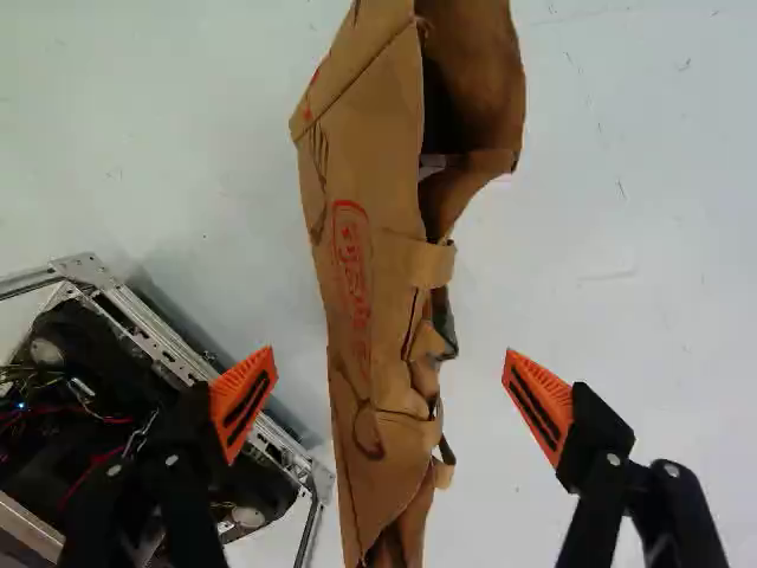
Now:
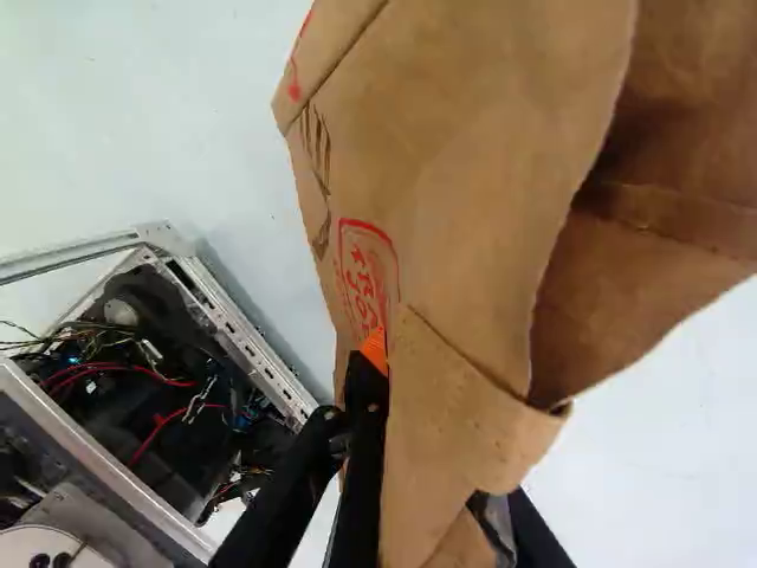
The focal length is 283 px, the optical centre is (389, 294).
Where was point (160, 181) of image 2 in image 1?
[84, 212]
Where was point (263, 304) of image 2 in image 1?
[207, 328]
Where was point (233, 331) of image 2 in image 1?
[173, 361]
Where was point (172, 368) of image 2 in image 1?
[105, 405]
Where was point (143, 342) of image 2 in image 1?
[73, 381]
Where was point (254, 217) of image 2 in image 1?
[183, 238]
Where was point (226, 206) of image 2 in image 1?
[153, 230]
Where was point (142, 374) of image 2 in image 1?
[77, 414]
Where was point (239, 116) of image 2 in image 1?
[151, 137]
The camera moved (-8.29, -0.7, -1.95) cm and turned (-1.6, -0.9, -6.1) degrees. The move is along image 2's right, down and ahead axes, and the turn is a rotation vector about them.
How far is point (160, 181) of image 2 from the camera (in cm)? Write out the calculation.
Match in image 1: (84, 212)
Lens distortion: too large to triangulate
Depth ≈ 44.8 cm
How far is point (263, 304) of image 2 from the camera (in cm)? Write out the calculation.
Match in image 1: (207, 328)
Lens distortion: small
With the camera's turn undone = (207, 328) rotated by (1.6, 0.9, 6.1) degrees = (211, 301)
Shift in x = 211 - 263 = -52 px
Pixels from centre = 211 - 389 = -178 px
Depth = (focal length × move right - pixels from centre × move ahead) / shift = (283 × (-8.29) - (-178) × (-1.95)) / (-52) = (-2346.07 - 347.1) / (-52) = -2693.17 / (-52) = 51.8 cm
